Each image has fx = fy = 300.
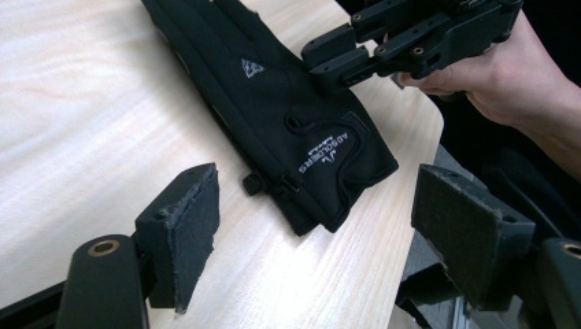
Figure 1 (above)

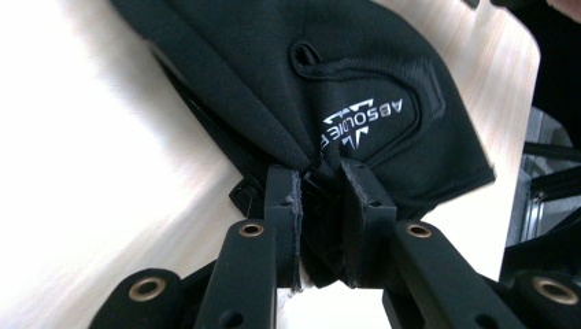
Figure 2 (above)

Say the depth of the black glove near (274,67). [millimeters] 96 mm
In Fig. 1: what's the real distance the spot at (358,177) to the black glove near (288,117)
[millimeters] 67 mm
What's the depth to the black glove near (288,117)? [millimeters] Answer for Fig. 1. 216 mm
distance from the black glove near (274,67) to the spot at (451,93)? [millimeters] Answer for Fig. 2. 93 mm
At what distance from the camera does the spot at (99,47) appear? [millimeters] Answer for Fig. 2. 115 mm
